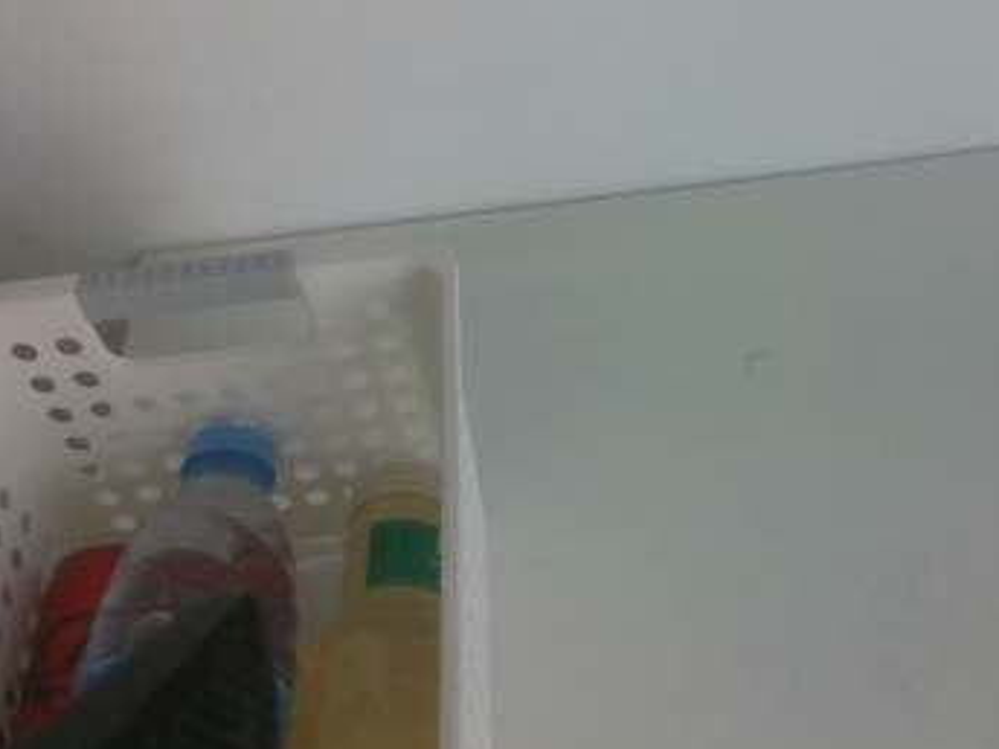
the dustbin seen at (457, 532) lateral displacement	left 2.3 inches
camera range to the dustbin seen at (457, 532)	14.6 inches
